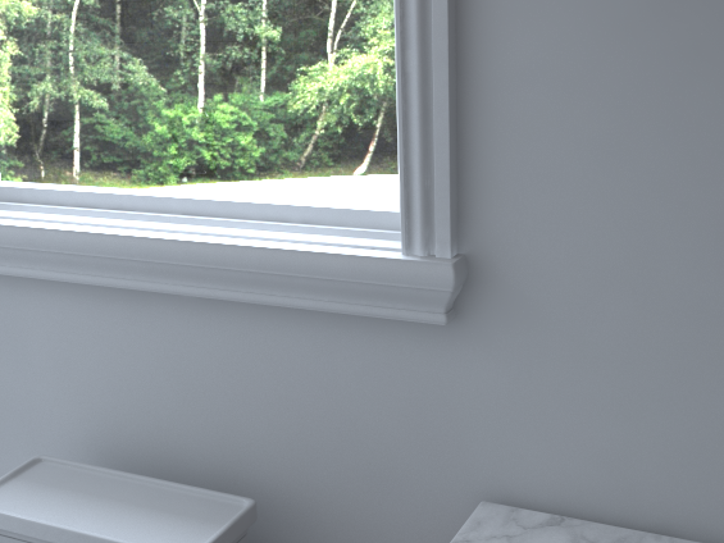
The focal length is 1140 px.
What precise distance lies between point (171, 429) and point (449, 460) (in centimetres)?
50

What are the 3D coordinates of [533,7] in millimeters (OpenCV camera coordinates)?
(211, -327, 1450)

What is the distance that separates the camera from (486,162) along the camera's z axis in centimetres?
153

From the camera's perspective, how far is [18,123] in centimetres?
1346

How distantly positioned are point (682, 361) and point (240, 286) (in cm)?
64

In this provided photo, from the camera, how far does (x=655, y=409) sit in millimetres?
1528

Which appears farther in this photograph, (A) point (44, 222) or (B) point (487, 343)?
(A) point (44, 222)

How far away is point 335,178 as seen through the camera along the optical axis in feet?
9.22

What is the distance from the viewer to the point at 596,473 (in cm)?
159

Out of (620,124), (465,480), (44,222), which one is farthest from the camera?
(44,222)

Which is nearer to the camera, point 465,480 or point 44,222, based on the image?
point 465,480

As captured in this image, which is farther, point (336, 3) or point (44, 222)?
point (336, 3)

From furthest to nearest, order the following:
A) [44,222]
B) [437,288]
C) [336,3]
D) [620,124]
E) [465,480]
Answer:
1. [336,3]
2. [44,222]
3. [465,480]
4. [437,288]
5. [620,124]

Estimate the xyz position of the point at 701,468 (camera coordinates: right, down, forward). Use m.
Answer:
(0.44, 0.26, 1.52)

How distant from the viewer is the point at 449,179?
5.03 feet

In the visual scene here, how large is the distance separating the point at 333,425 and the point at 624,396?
451 millimetres

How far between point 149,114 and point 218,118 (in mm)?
836

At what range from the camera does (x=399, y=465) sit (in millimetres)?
1722

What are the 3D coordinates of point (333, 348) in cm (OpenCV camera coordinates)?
(-4, 12, 171)

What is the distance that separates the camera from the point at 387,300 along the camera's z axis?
1.62 m

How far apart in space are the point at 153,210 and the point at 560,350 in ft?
2.28

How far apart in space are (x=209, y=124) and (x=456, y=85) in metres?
12.4

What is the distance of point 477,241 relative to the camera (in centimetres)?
157
